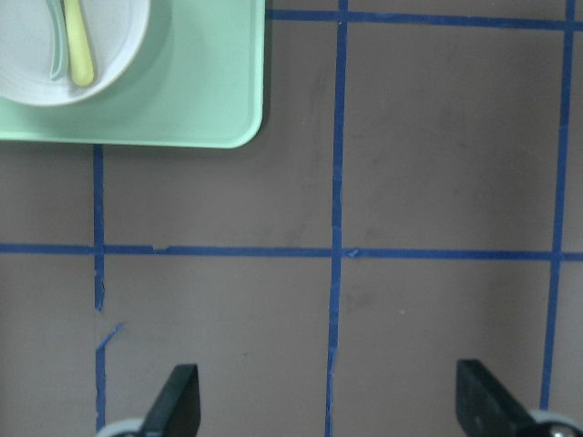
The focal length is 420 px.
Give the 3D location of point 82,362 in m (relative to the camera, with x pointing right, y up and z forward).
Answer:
(-0.220, -0.150, 0.442)

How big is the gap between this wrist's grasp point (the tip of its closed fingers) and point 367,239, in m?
0.292

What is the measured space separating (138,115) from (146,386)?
28.2 cm

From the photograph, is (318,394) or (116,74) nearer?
(116,74)

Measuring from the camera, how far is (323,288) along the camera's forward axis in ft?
1.459

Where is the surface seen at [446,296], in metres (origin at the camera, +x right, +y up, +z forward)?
(0.164, -0.082, 0.450)

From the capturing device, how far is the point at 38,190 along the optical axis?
0.427 m

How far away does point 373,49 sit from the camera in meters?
0.427

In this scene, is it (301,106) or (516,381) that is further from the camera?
(516,381)

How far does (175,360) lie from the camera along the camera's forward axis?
1.460ft

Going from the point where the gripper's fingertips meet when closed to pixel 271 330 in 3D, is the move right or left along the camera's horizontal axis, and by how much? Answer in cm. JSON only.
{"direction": "left", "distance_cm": 3.5}

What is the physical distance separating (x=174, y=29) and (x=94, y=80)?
93 millimetres

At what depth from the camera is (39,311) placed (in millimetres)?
436

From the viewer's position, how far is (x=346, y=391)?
1.490ft

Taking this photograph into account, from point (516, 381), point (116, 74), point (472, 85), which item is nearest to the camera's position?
point (116, 74)

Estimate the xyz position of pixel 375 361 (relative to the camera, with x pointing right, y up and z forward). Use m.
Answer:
(0.089, -0.152, 0.453)

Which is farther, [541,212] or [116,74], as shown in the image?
[541,212]

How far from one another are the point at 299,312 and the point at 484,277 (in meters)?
0.200

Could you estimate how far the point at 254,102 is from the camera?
420mm

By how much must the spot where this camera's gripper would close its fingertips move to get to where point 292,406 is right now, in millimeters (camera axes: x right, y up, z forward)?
(-12, -143, 293)

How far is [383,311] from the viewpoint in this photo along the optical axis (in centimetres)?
44.9

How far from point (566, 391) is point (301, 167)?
38.1cm

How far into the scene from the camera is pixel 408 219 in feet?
1.451

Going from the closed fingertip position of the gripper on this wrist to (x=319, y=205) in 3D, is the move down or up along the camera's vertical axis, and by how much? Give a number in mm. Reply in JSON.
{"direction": "up", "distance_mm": 73}

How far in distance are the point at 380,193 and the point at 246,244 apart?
0.148 m

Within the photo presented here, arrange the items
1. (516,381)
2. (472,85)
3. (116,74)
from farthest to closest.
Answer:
(516,381)
(472,85)
(116,74)

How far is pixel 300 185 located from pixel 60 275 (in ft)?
0.863
